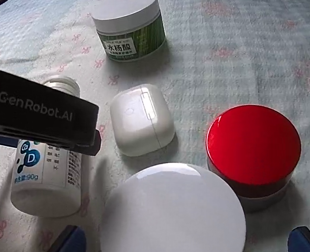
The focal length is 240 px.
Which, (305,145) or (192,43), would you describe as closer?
(305,145)

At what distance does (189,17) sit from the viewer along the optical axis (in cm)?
26.8

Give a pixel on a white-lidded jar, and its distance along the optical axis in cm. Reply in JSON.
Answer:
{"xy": [173, 231], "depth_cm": 9.6}

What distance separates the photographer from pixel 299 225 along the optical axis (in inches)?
4.44

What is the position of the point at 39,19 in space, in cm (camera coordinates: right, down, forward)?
(-20.9, -19.5, 36.8)

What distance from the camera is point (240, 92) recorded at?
185mm

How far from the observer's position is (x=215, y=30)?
0.243m

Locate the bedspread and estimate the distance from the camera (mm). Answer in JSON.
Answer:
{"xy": [303, 28], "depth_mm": 227}

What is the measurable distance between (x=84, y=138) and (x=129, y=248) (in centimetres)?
5.5

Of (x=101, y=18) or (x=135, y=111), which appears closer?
(x=135, y=111)

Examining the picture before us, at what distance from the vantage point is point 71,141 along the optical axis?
10.8 centimetres

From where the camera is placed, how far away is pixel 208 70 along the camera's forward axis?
20.7 centimetres

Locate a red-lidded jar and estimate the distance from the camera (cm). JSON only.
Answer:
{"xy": [251, 150], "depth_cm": 11.3}

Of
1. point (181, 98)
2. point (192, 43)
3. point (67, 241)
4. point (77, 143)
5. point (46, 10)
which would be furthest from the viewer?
point (46, 10)

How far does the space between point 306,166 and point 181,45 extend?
0.541 feet

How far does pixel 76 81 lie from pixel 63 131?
146mm

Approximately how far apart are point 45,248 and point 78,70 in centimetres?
17.8

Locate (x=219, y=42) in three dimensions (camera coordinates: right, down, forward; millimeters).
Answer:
(63, -87, 230)

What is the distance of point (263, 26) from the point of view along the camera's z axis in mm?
237

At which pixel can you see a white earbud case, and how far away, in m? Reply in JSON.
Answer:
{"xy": [142, 123], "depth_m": 0.164}

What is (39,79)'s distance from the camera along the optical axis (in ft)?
0.833
